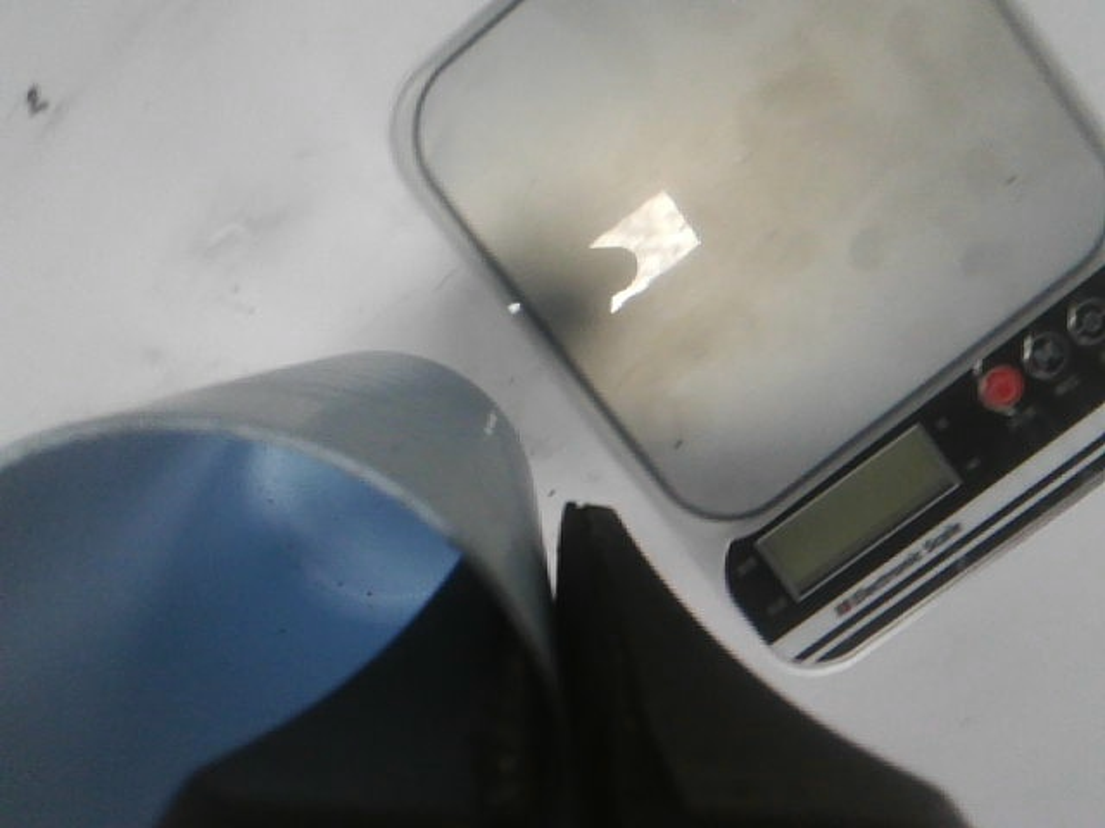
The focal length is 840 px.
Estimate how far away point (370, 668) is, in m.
0.078
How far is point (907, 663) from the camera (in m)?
0.258
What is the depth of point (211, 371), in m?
0.256
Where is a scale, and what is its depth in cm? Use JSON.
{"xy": [796, 228], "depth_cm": 21.2}
